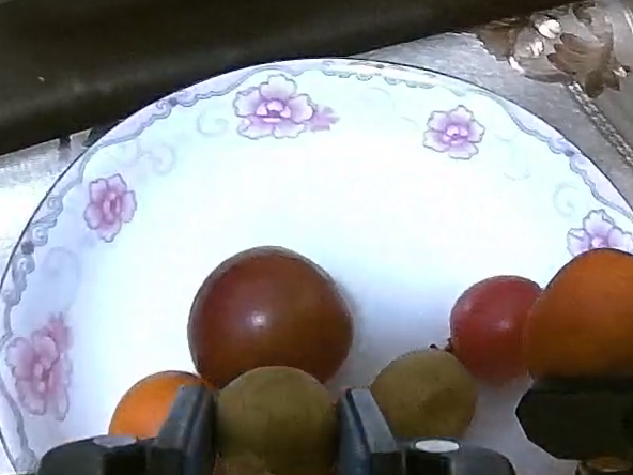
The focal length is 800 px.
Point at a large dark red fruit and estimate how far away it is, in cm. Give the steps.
Position in the image: (266, 305)
Opposite edges: (188, 322), (347, 309)
Span in the image = √((347 − 188)² + (322 − 309)²) = 160 px
Real span ≈ 3.9 cm
Depth = focal length × real span ÷ span in the image = 800 × 3.9 ÷ 160 = 19.5 cm
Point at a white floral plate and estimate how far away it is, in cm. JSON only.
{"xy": [415, 184], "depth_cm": 25.1}
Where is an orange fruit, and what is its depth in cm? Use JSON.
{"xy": [604, 315], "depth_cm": 14.4}
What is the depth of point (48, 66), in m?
0.257
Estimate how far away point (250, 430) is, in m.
0.137
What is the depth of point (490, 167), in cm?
24.4
